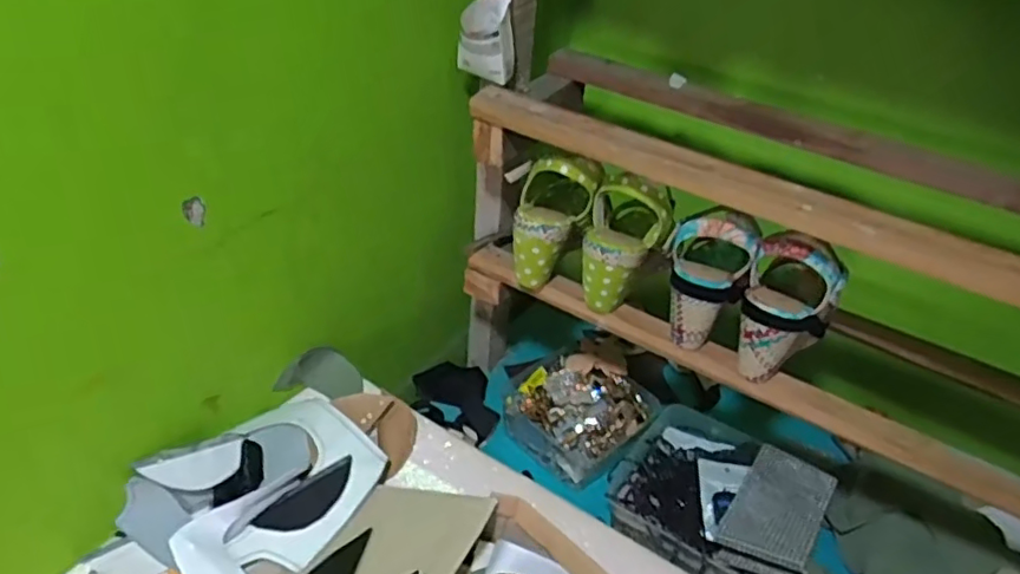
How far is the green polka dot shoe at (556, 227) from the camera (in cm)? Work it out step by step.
Opposite edges: (573, 154), (521, 288)
Physical size across the view: about 15.4 cm
Size in the image = sqrt((573 - 521)^2 + (288 - 154)^2) = 144 px
Focal length: about 690 px
Depth = focal length * physical size / size in the image = 690 * 15.4 / 144 = 73.8 cm
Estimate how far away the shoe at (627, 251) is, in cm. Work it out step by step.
Opposite edges: (667, 188), (586, 305)
Physical size across the view: about 14.8 cm
Size in the image = sqrt((667 - 586)^2 + (305 - 188)^2) = 142 px
Depth = focal length * physical size / size in the image = 690 * 14.8 / 142 = 71.9 cm
